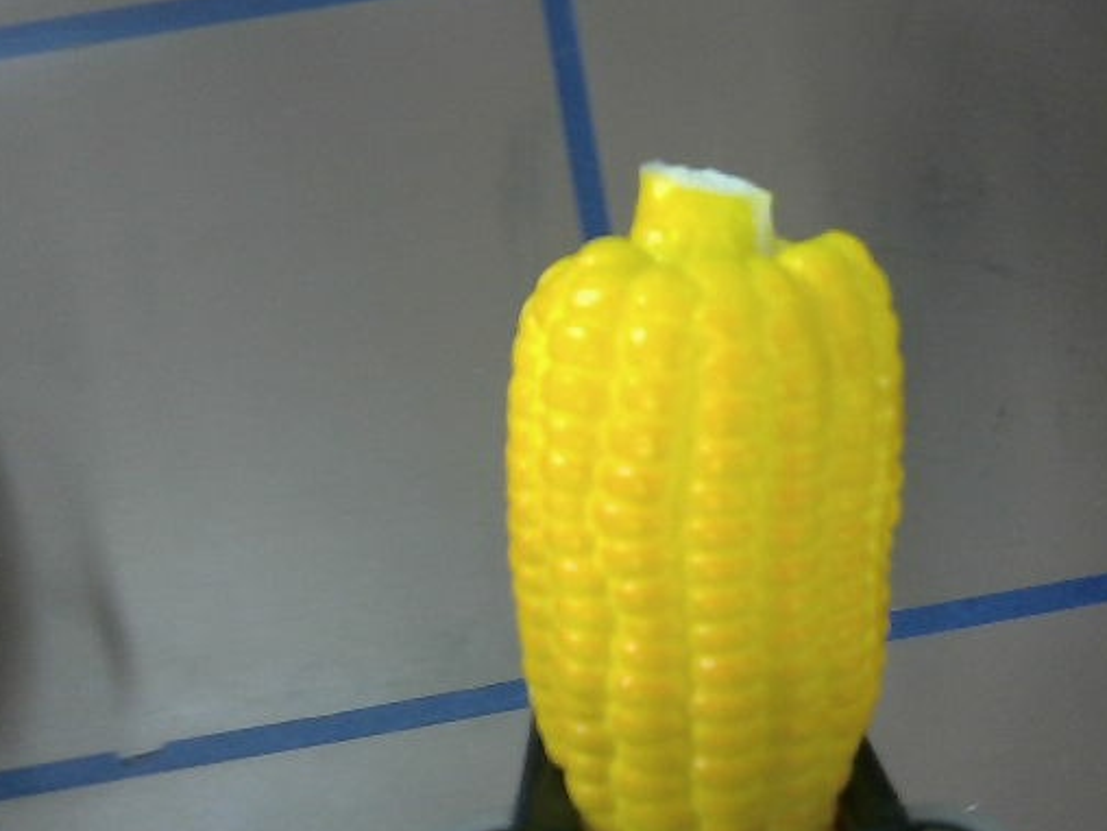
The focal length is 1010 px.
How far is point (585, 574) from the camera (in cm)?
11.7
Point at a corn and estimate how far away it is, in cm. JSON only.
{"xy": [707, 406], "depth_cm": 10.9}
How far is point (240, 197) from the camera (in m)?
0.330
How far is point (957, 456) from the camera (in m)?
0.346
